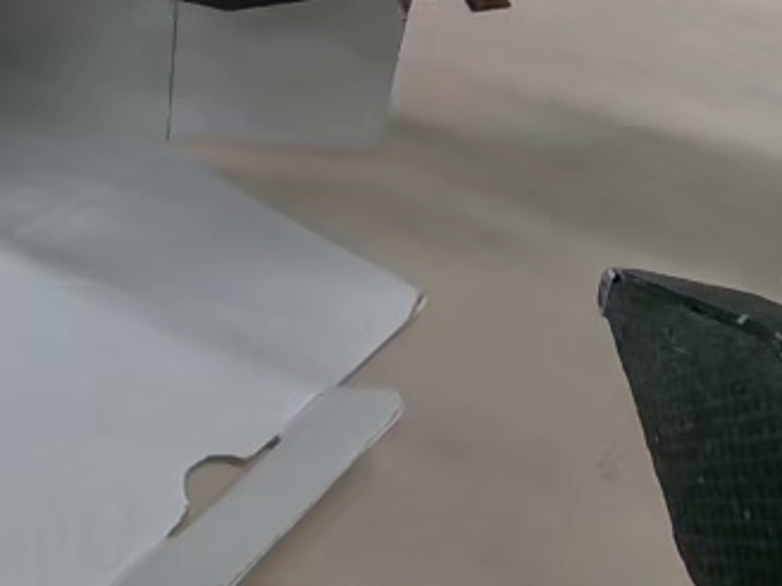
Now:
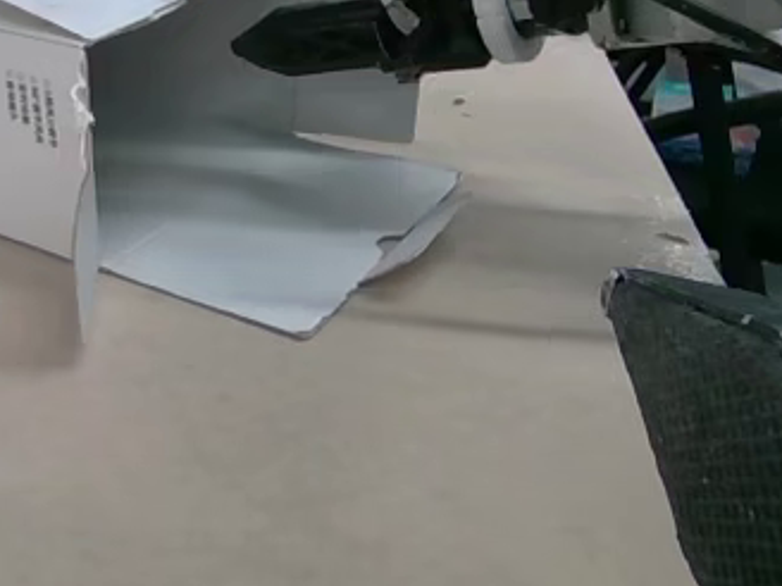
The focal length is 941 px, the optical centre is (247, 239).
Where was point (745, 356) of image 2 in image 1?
on the gripper
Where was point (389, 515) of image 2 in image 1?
[643, 187]
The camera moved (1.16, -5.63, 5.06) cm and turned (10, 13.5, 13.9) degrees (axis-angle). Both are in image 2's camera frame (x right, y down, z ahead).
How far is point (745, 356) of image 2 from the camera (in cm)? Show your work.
Match in image 1: it moves with the camera, so can't triangulate
Estimated depth ~ 7.6 cm
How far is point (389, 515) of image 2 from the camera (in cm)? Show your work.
Match in image 1: (643, 187)
Lens distortion: small
Corrected for the turn = (643, 187) rotated by (-10, -13.5, -13.9) degrees = (400, 287)
Parallax in y = 287 - 515 = -228 px
Pixels from centre = 287 - 239 = 48 px
Depth = (focal length * move down - pixels from centre * move ahead) / parallax = (941 * (-5.63) - 48 * 5.06) / (-228) = (-5297.83 - 242.88) / (-228) = -5540.71 / (-228) = 24.3 cm
